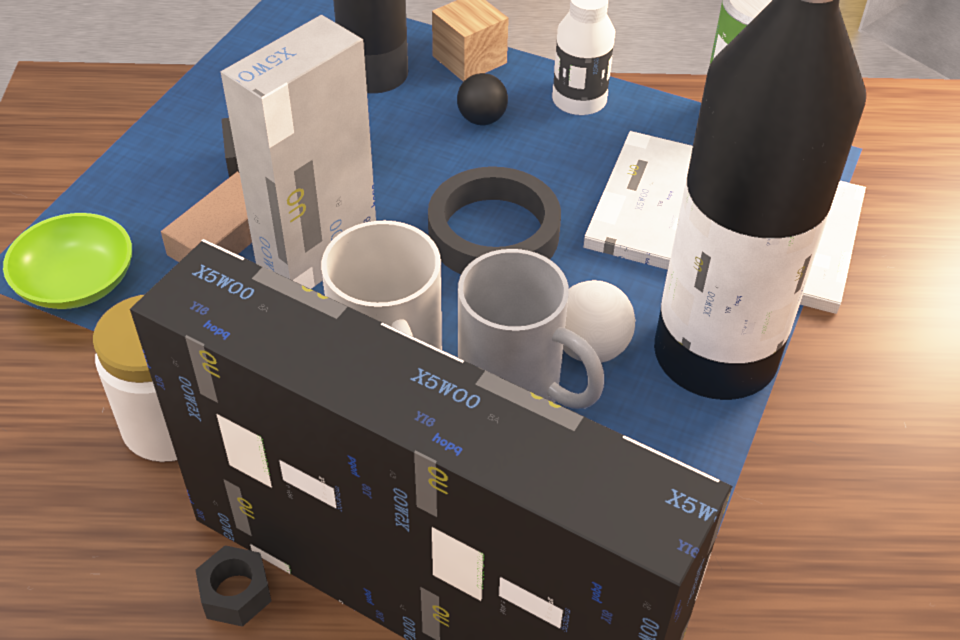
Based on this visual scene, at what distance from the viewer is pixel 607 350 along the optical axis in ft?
2.583

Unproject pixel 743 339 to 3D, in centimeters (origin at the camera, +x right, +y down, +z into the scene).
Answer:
(16.9, 1.3, 75.2)

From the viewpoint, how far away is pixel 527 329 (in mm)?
708

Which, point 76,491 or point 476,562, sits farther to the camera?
point 76,491

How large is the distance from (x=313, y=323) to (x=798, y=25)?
0.292 metres

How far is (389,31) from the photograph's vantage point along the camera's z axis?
97.1cm

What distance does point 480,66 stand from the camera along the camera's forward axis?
102.5cm

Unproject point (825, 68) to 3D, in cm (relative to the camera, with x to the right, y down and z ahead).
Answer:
(18.1, -13.2, 61.4)

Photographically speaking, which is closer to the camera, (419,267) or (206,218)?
(419,267)

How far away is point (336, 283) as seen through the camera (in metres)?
0.774

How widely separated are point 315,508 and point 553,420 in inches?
6.22

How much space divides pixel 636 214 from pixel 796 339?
156 millimetres

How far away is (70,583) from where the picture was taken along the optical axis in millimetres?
702

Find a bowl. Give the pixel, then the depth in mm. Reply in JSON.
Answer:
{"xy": [68, 260], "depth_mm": 871}

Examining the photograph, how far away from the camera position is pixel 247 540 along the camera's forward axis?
70.8 centimetres

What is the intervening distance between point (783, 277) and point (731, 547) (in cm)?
16.9

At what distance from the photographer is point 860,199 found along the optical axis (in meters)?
0.917

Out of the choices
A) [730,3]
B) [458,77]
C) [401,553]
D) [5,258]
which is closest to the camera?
[401,553]
